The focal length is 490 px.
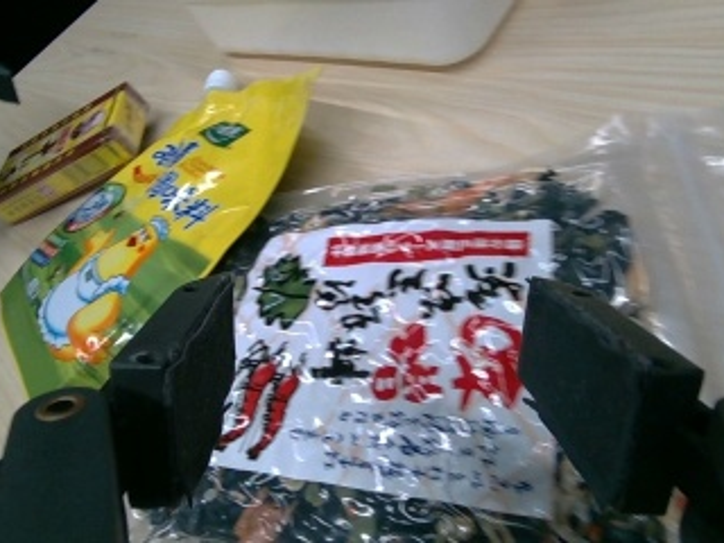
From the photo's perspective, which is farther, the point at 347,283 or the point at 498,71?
the point at 498,71

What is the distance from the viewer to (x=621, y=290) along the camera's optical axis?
156 mm

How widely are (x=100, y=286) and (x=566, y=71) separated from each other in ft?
0.78

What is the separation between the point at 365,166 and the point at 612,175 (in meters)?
0.11

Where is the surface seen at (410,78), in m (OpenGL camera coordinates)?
(0.026, 0.103, -0.264)

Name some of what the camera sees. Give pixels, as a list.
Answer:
- clear spice bag (417, 329)

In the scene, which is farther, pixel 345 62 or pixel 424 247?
pixel 345 62

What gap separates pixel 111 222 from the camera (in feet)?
0.82

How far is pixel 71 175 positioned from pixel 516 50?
0.935 ft

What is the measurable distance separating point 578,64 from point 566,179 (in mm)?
73

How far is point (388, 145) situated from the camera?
242 millimetres

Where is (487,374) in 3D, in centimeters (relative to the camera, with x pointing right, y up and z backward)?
(3.7, -3.1, -15.0)

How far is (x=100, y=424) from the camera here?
0.194 ft

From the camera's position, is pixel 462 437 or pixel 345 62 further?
pixel 345 62

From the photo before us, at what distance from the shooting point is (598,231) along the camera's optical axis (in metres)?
0.17

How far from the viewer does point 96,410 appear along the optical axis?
0.202ft

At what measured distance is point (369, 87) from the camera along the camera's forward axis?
0.896 ft

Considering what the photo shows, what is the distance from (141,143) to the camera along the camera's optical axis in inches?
13.25
